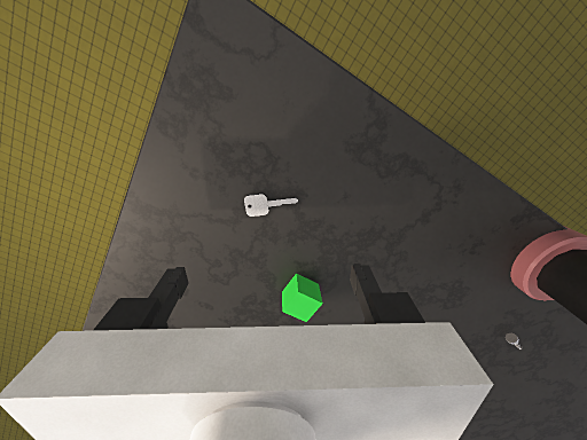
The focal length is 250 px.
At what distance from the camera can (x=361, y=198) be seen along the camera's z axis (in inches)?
10.13

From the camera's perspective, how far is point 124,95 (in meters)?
0.901

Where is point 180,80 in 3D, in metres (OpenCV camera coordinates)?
(-0.093, -0.115, 0.205)

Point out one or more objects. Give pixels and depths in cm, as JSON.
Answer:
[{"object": "cube", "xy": [300, 298], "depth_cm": 26.8}, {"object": "key", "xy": [263, 204], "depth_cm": 25.1}, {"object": "bolt", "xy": [513, 339], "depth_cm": 34.7}]

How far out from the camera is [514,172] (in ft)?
3.595

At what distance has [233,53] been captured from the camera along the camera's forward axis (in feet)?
0.653

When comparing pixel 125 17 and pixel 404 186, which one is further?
pixel 125 17

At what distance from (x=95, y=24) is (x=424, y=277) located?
1188mm

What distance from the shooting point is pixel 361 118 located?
8.83 inches

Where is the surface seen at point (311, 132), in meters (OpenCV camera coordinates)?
(0.016, -0.080, 0.227)

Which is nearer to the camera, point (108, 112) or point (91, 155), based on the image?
point (108, 112)

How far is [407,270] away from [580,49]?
4.236ft

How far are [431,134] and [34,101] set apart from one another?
129.8cm

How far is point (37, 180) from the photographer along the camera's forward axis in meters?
1.013

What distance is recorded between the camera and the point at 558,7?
85.0 centimetres

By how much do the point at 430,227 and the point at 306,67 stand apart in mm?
207

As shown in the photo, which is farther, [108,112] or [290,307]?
[108,112]

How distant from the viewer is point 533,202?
45.79 inches
